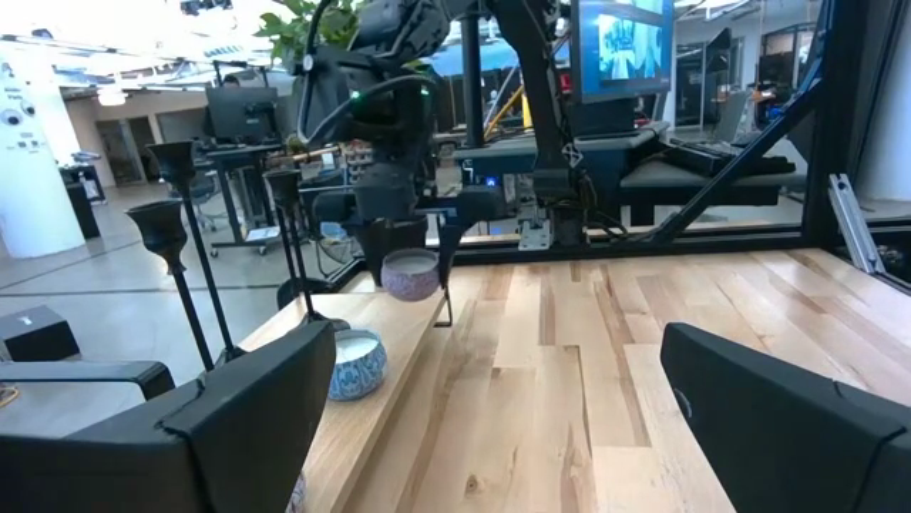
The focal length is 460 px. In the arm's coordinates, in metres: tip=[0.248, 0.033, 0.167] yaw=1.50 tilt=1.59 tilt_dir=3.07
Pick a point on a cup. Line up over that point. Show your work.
Cup: pixel (413, 275)
Where the gripper would land: below the picture
Offset right in the picture ≈ -0.069 m
Offset up in the picture ≈ 0.325 m
Picture right, in the arm's axes = (cos(yaw), sin(yaw)) = (cos(1.50), sin(1.50)) = (0.071, 0.997)
Picture up, in the arm's axes = (-sin(yaw), cos(yaw)) = (-0.997, 0.071)
Move = offset right × picture right + offset up × picture up = -0.069 × (0.071, 0.997) + 0.325 × (-0.997, 0.071) = (-0.329, -0.046) m
New position = tip + move = (0.248, 0.033) + (-0.329, -0.046) = (-0.081, -0.013) m
Length of the move = √((-0.329)² + (-0.046)²) = 0.332 m
Lined up to begin with (within 0.02 m)? 0.332 ≥ 0.02, so no
